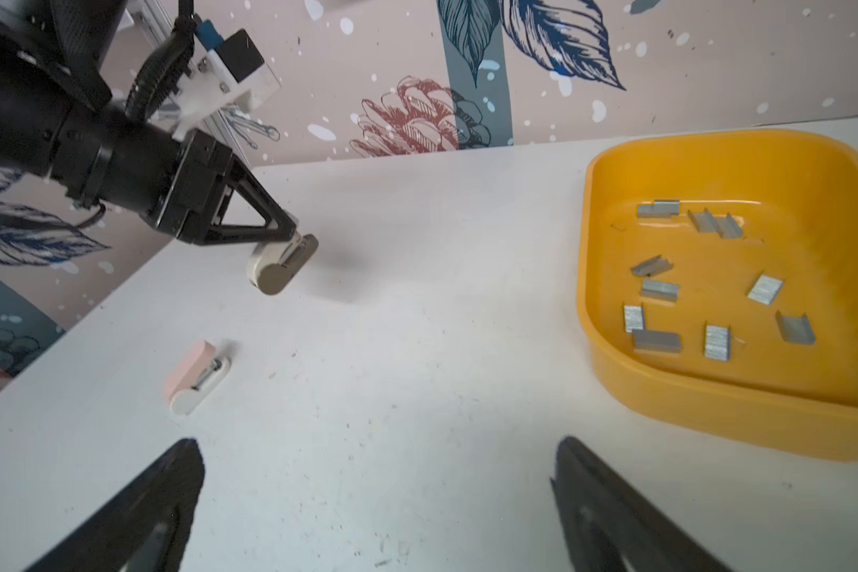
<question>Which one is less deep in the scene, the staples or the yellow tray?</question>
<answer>The yellow tray.</answer>
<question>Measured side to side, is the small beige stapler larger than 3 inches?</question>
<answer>No.</answer>
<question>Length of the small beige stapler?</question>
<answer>2.2 inches.</answer>
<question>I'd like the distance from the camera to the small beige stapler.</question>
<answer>11.8 inches.</answer>
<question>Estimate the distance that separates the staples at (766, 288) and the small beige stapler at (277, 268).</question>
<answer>14.6 inches.</answer>
